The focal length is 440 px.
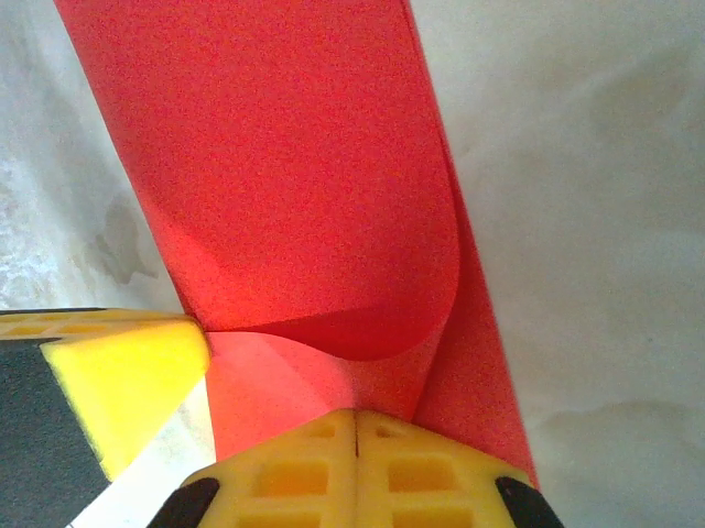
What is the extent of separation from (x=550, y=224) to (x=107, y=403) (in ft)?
0.33

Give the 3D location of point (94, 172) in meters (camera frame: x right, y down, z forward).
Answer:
(-0.089, -0.033, 0.147)

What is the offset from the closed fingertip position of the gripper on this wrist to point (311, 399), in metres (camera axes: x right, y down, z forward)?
(-0.010, -0.005, 0.008)

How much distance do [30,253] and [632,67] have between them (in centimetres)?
28.4

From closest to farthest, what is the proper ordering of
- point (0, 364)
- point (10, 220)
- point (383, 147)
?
1. point (383, 147)
2. point (0, 364)
3. point (10, 220)

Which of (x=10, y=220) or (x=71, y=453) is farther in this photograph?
(x=10, y=220)

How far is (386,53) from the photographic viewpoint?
64 mm

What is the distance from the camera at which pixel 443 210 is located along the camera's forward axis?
6.5 centimetres

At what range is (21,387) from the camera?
91 mm

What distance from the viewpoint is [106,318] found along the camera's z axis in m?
0.12

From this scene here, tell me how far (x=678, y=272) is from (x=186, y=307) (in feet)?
0.39

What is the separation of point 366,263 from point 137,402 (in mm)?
70

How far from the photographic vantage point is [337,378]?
92 millimetres

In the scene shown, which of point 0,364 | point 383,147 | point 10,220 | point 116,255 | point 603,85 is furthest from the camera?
point 10,220

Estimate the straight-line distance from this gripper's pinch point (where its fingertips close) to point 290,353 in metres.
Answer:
0.02

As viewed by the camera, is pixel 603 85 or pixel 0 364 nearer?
pixel 603 85

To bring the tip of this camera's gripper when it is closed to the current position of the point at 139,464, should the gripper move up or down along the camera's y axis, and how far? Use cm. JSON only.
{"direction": "down", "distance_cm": 6.6}

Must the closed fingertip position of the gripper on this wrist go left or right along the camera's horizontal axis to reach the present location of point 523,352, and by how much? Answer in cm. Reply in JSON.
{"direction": "right", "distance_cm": 2.5}

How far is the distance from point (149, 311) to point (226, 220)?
0.05 m

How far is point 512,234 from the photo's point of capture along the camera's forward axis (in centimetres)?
6.0

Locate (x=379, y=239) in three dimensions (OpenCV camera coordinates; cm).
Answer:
(0.5, -0.5, 7.4)

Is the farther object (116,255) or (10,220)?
(10,220)

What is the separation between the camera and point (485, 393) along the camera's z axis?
69 millimetres

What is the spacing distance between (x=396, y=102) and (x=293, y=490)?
6.4 cm

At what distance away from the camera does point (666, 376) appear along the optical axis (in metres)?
0.05

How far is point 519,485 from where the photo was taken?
0.06m

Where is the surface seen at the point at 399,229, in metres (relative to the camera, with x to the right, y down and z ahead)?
(0.008, -0.006, 0.071)
